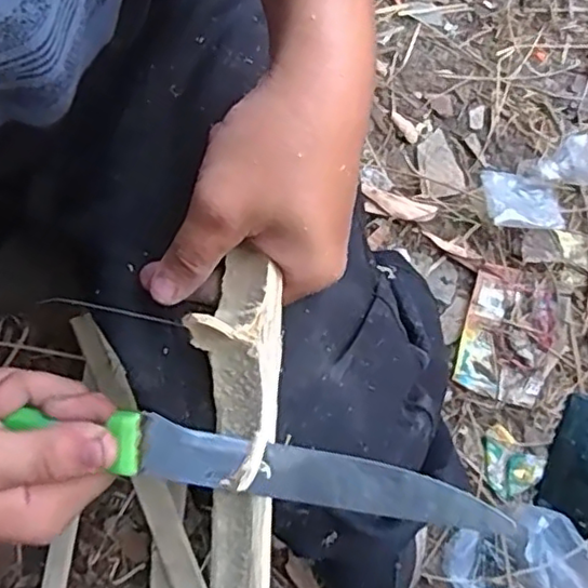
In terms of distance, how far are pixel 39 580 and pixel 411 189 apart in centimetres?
57.1

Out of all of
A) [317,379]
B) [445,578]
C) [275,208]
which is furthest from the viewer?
[445,578]

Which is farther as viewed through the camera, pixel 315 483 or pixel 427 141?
pixel 427 141

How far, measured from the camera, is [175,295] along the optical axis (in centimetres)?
27.2

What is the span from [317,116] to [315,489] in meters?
0.133

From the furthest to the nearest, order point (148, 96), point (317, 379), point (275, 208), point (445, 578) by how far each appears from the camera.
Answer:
point (445, 578)
point (148, 96)
point (317, 379)
point (275, 208)

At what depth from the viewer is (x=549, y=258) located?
74.1cm

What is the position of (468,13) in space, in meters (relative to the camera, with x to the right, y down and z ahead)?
(0.213, -0.342, 0.743)

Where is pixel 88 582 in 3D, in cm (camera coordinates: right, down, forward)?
(-21.4, 29.3, 74.3)

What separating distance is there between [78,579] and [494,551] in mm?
434

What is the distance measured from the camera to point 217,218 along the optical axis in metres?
0.243

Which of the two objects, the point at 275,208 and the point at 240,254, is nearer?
the point at 275,208

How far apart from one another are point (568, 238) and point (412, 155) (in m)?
0.204

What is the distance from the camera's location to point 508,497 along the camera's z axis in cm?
72.8

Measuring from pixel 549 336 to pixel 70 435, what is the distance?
60.7 cm

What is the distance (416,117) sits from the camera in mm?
740

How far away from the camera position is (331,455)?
0.244 metres

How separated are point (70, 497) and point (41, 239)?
0.732ft

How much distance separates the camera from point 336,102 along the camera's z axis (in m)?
0.232

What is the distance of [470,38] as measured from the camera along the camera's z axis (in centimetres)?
74.0

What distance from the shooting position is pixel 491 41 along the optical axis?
73.8 centimetres

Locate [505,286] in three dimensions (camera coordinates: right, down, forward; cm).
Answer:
(24.1, -1.2, 74.1)

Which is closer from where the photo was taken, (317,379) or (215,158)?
(215,158)
